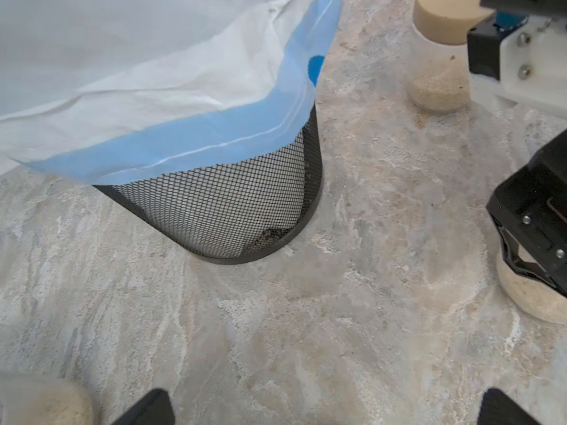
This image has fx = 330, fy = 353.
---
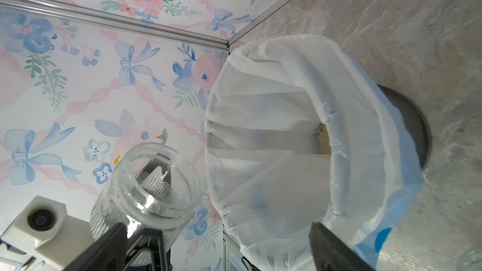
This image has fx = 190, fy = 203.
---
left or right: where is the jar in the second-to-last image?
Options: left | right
right
